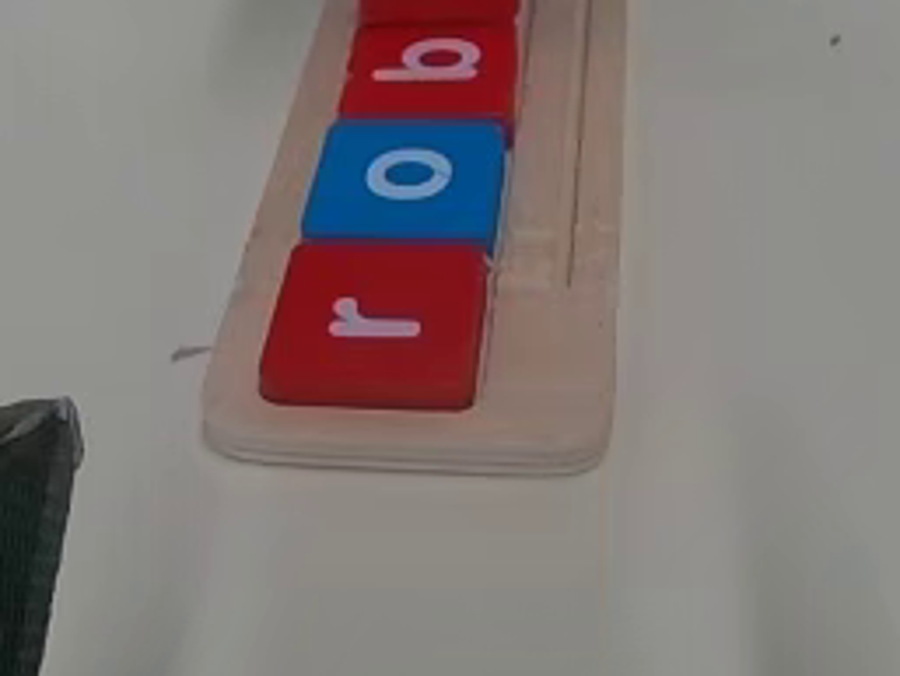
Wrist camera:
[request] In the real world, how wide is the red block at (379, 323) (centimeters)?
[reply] Close to 3.2 cm.
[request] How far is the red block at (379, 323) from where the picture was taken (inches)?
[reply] Looks like 8.0 in.
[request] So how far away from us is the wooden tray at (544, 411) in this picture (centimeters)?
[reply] 19.5 cm.
